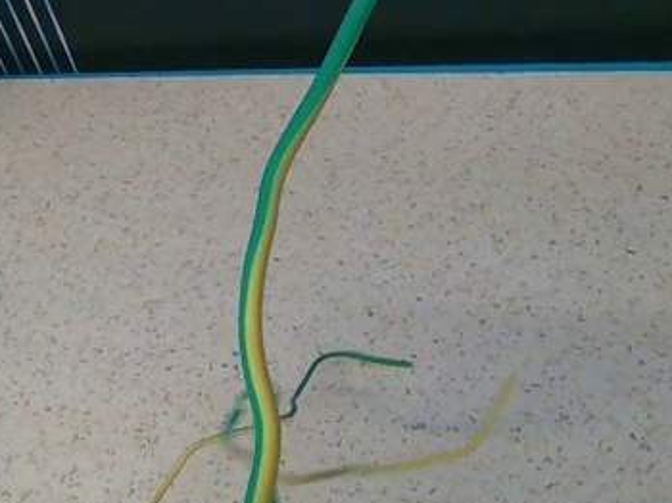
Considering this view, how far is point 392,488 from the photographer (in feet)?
1.161

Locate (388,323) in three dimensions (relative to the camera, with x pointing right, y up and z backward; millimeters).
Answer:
(28, -40, -416)

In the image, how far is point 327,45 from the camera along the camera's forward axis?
58.9 cm

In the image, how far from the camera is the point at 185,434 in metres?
0.384

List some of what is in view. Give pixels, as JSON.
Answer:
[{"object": "green-yellow cable", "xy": [267, 223]}]

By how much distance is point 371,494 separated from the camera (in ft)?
1.157

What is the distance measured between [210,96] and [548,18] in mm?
247

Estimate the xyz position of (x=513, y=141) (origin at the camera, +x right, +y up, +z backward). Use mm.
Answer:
(112, 70, -498)

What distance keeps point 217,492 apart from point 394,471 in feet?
0.283

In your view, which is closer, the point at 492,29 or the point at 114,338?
the point at 114,338

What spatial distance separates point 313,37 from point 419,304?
25.9 cm

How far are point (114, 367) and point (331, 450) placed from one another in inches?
5.39

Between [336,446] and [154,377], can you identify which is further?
[154,377]

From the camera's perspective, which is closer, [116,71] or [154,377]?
[154,377]

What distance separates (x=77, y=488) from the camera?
370 millimetres

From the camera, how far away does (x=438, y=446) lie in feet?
1.199

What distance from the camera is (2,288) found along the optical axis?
469 mm

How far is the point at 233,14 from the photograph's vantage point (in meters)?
0.580
